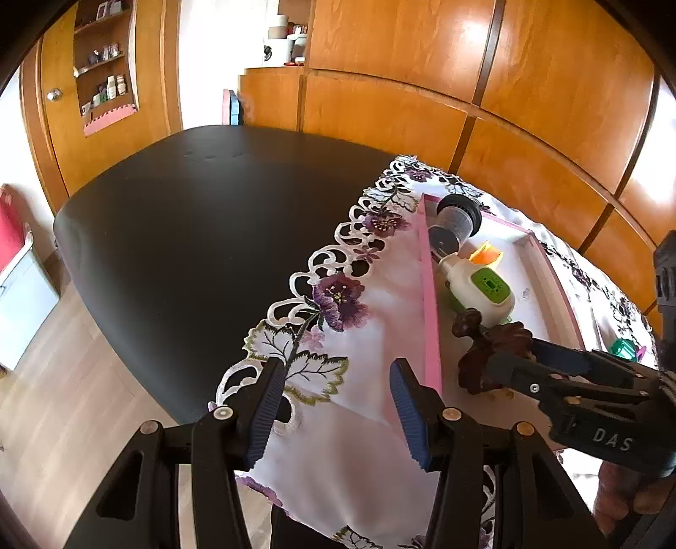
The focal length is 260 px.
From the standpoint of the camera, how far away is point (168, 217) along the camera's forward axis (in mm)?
284

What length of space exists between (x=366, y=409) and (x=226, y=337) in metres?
0.12

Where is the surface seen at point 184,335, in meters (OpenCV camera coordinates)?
(-0.124, 0.033, 0.185)

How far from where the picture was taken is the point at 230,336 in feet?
0.62

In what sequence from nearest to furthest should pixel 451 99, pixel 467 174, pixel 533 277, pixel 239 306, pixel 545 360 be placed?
pixel 545 360 → pixel 239 306 → pixel 533 277 → pixel 451 99 → pixel 467 174

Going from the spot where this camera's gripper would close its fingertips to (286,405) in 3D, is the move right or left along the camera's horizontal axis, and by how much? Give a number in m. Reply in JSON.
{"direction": "left", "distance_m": 0.033}

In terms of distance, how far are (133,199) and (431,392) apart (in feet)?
1.59

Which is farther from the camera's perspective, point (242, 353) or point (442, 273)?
point (442, 273)

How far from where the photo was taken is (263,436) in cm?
7.8

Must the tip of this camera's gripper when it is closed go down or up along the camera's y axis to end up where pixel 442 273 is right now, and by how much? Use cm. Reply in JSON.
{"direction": "up", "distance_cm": 5.4}

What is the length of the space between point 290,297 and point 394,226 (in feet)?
0.53

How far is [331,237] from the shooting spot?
275 millimetres

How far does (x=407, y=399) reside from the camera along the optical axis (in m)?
0.09

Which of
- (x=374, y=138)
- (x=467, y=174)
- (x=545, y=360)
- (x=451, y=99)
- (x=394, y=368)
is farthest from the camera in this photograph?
(x=374, y=138)

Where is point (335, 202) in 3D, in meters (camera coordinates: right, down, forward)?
(-0.001, -0.119, 0.322)

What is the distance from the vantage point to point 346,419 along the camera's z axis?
157mm

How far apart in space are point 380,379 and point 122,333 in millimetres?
238

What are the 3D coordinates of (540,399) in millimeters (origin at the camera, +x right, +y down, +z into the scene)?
(108, 55, 97)

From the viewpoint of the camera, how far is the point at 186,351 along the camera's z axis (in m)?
0.18

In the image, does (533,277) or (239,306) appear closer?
(239,306)

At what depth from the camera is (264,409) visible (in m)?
0.08

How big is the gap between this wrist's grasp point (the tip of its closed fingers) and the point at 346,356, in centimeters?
5.7

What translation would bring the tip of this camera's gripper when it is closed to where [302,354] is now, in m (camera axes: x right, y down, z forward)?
(-0.024, 0.008, 0.053)

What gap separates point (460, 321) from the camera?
158 mm

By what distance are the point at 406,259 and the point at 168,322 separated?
23.8 cm

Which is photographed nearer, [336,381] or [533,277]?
[336,381]

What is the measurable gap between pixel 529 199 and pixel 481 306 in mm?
446
